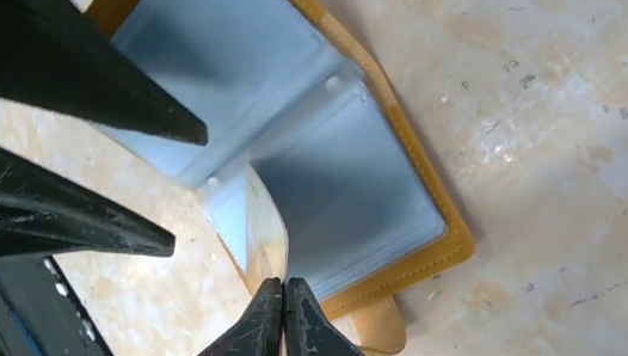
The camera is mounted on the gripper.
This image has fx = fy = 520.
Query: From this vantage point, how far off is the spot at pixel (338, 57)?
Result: The depth is 182 millimetres.
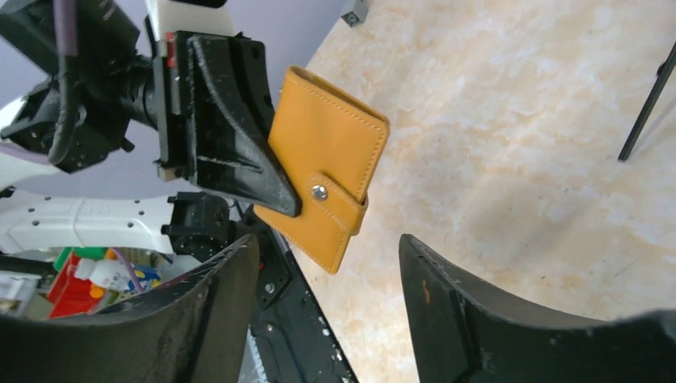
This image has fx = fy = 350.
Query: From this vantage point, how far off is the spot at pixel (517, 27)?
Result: The depth is 368 millimetres.
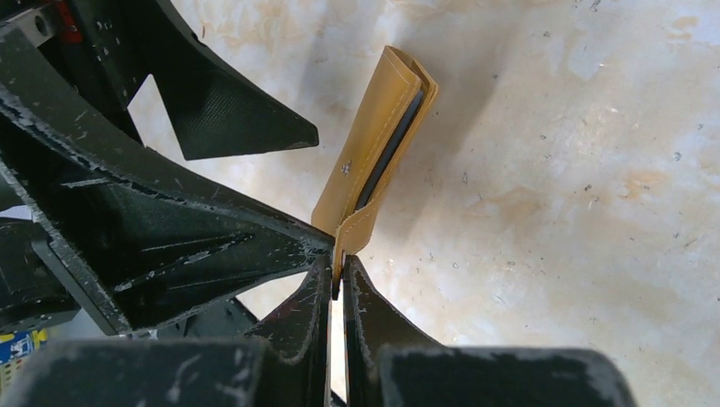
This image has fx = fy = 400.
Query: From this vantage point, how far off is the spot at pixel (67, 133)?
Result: The depth is 94 millimetres.
